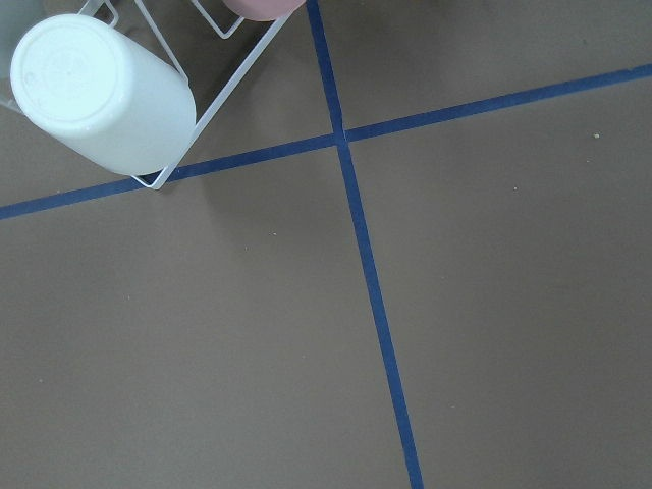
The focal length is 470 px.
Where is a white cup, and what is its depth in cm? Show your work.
Position in the image: (94, 89)
Edge pixels: (19, 42), (187, 148)
Size in the image = √((187 − 19)² + (148 − 42)²) = 199 px
Real size ≈ 10.3 cm
Depth = focal length × real size / size in the image = 470 × 10.3 / 199 = 24.3 cm
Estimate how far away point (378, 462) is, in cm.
37.7
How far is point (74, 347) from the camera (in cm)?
38.2
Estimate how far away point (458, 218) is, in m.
0.377
